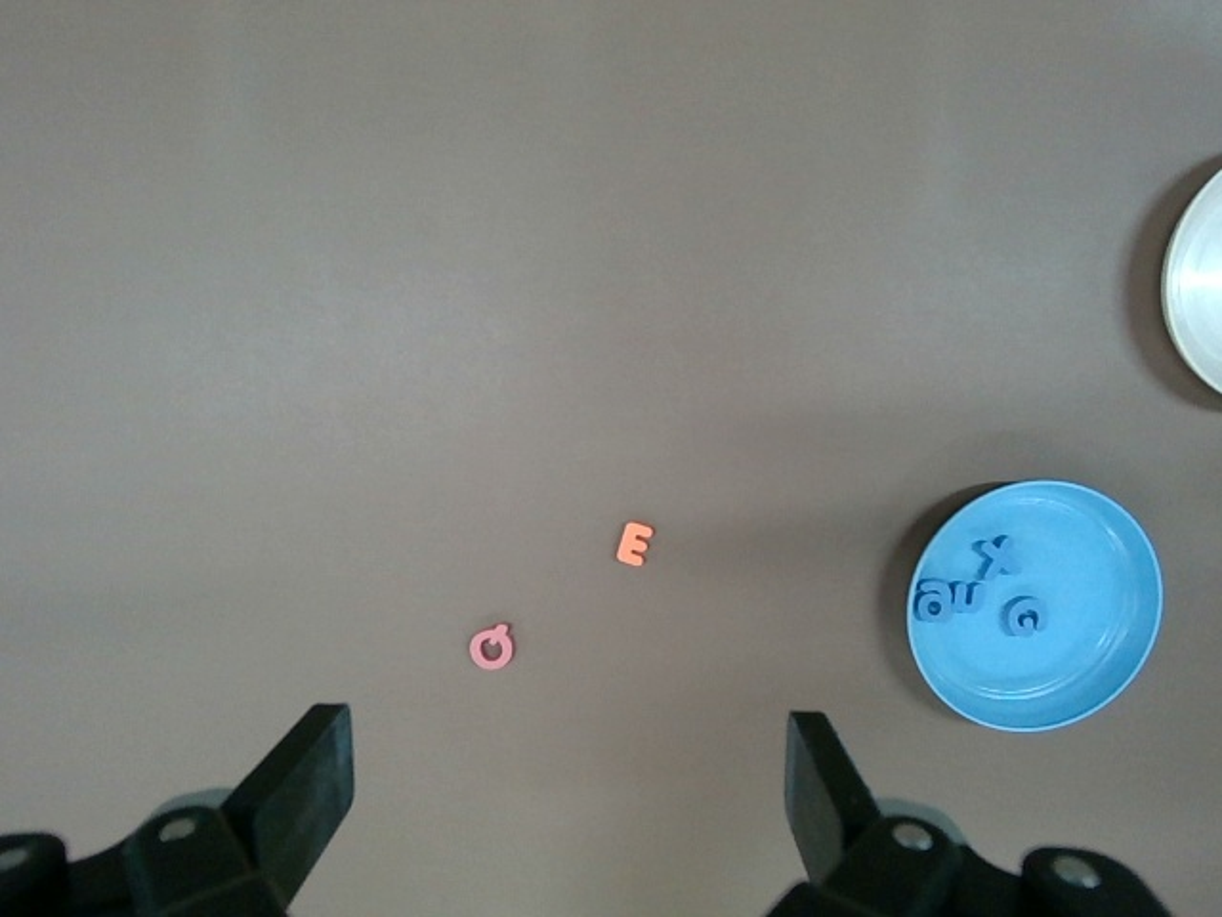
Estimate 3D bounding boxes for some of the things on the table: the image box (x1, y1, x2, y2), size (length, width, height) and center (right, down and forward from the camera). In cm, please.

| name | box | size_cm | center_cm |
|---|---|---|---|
| blue plate | [907, 481, 1163, 732] | [19.5, 18.5, 2.5] | [32.8, 11.5, 57.2] |

